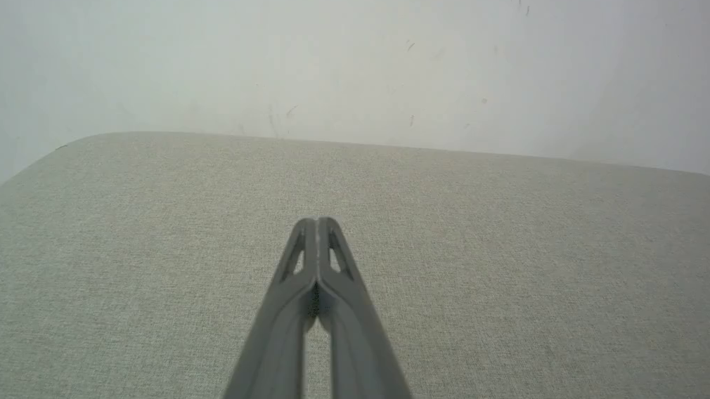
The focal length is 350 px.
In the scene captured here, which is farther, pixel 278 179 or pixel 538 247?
pixel 278 179

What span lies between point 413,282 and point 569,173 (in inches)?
11.49

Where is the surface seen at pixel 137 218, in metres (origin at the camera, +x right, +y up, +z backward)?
(-0.208, -0.019, -0.315)

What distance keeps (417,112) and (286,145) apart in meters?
0.303

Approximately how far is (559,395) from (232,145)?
0.426 meters

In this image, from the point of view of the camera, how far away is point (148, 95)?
0.611 meters

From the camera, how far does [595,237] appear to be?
335 millimetres

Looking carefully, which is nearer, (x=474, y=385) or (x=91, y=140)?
(x=474, y=385)

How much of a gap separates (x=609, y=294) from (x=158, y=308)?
33.9 centimetres

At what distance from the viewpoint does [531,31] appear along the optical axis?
1.925 ft

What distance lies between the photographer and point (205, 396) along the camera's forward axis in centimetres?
19.8

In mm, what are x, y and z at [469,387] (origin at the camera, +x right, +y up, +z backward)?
(69, -114, -220)

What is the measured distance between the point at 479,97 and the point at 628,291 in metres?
0.453

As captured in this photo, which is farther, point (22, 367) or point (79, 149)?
point (79, 149)

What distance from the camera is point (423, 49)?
1.946 ft

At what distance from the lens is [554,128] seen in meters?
0.702

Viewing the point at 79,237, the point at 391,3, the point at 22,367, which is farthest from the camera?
the point at 391,3

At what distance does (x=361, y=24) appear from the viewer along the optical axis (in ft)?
1.842

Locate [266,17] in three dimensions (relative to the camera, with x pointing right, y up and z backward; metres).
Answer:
(-0.148, 0.302, -0.545)

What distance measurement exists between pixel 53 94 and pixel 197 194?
0.517m

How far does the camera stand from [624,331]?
0.841 ft

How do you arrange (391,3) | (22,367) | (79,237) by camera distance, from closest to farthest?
(22,367), (79,237), (391,3)

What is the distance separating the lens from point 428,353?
23.3 centimetres
